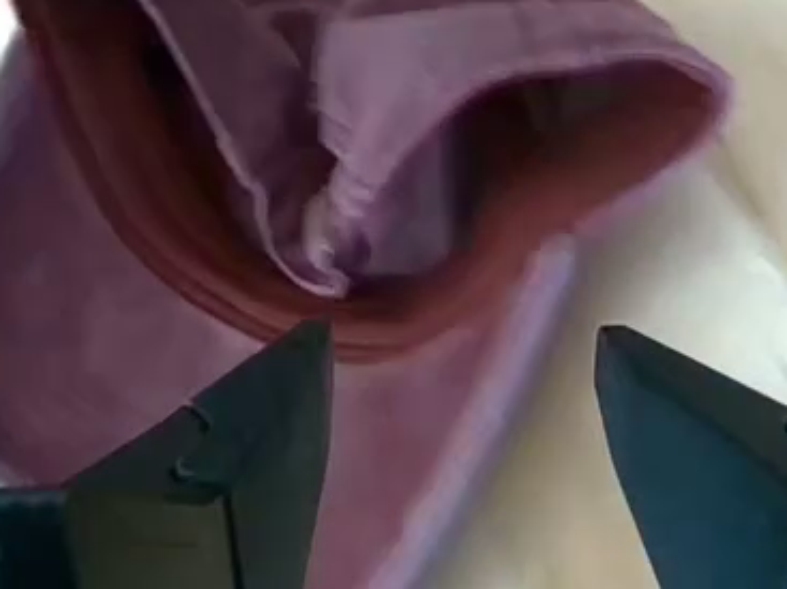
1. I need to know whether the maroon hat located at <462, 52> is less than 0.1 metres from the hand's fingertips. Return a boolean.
True
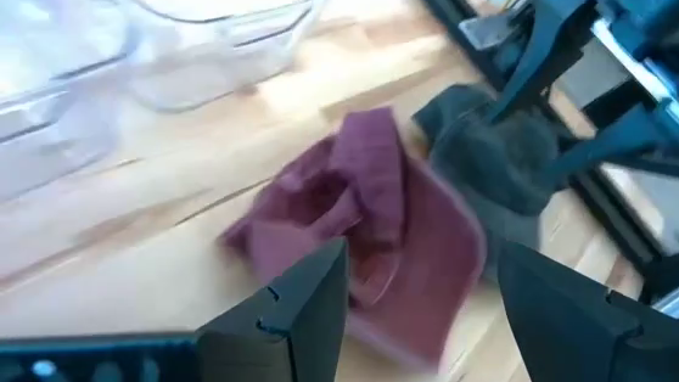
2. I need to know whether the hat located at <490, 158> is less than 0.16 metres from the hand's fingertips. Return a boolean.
False
